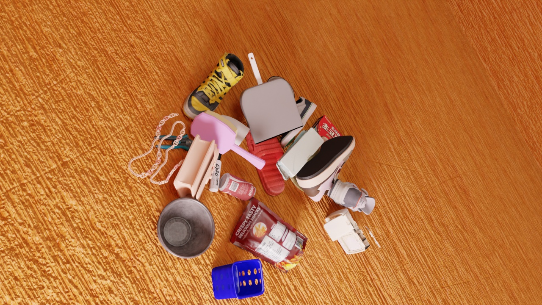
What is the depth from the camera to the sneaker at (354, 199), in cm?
123.5
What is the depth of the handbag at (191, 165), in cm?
101.4
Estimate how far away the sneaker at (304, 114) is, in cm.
128.7
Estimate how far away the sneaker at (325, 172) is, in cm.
125.7
